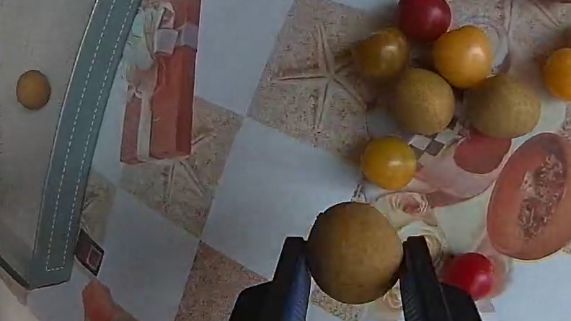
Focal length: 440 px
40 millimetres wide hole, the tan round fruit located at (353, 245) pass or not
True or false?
True.

